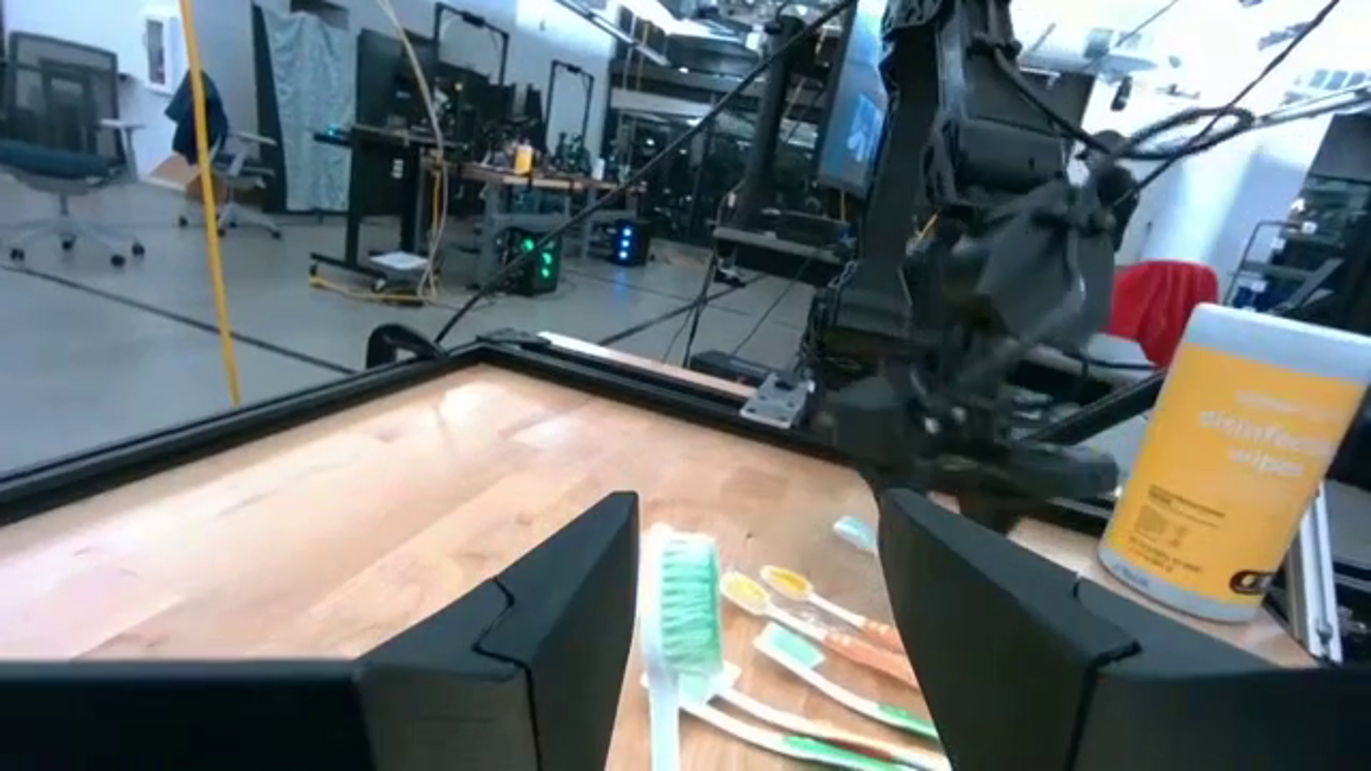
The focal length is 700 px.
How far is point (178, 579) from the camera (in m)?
0.329
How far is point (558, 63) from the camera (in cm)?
546.8
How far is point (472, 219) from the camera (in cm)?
511.3
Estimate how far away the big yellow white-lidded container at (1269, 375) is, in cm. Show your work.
True size ≈ 20.8 cm
Edge pixels: (1177, 606), (1291, 322)
Size in pixels = √((1291 − 1177)² + (606 − 322)²) = 306 px
Depth = focal length × true size / size in pixels = 700 × 20.8 / 306 = 47.6 cm
